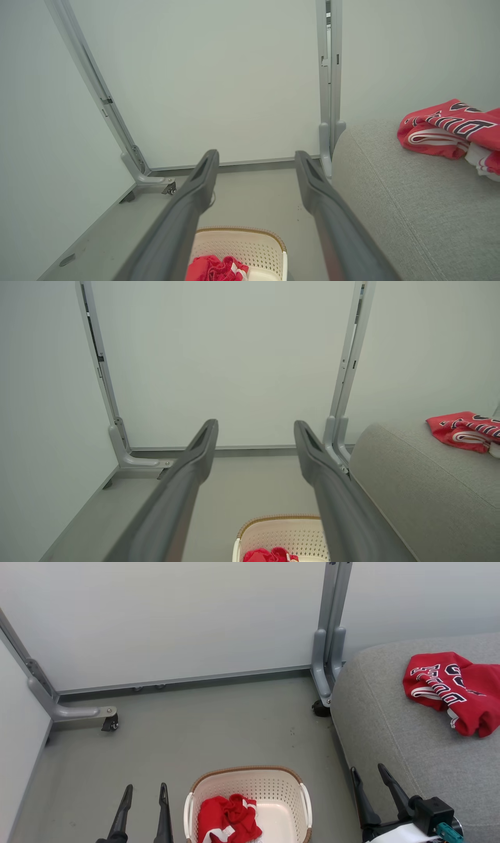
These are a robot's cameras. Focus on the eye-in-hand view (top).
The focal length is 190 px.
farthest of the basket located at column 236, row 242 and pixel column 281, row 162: Pixel column 281, row 162.
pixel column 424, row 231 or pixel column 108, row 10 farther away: Pixel column 108, row 10.
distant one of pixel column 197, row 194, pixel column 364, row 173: Pixel column 364, row 173.
